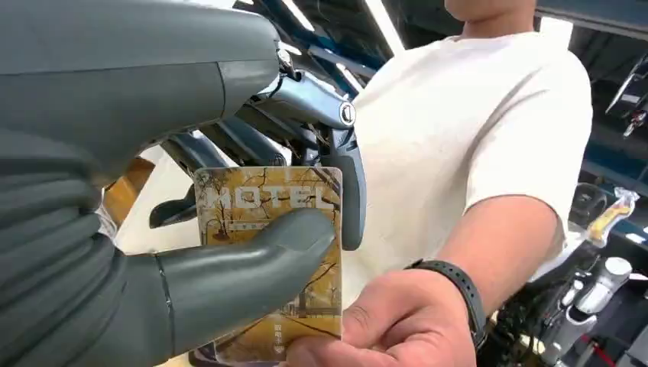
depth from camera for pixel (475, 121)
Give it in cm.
about 47.7 cm

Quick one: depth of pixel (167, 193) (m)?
about 0.484 m

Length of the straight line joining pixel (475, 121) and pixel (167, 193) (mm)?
about 459 mm

